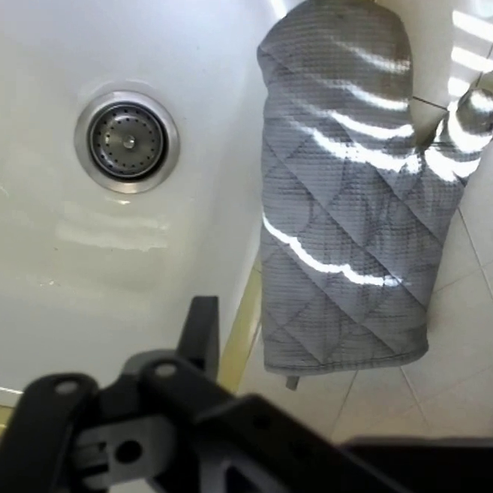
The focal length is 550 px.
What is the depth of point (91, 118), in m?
0.602
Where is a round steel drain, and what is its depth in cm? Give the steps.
Position in the image: (127, 143)
Endpoints: (75, 142), (178, 142)
Span in pixels = 178 - 75 = 103 px
Real span: about 11.3 cm
Distance from the camera = focal length * real span / span in pixels = 550 * 11.3 / 103 = 60.3 cm
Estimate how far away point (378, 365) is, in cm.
48.8
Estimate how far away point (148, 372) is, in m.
0.114
